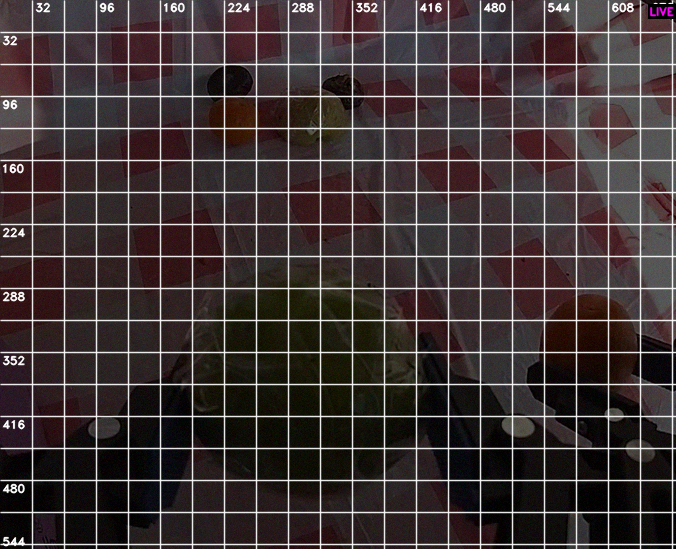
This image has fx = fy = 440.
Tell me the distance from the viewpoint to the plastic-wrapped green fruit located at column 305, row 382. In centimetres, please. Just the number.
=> 8
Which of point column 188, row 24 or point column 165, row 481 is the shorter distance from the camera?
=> point column 165, row 481
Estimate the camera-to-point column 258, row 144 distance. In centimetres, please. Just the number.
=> 34
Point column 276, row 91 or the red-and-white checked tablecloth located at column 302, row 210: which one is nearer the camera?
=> red-and-white checked tablecloth located at column 302, row 210
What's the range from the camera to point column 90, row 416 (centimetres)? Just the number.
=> 21
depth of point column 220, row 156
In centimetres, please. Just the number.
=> 33
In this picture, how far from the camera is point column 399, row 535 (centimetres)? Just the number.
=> 20
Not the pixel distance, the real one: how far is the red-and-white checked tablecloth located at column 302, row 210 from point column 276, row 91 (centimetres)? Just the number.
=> 15
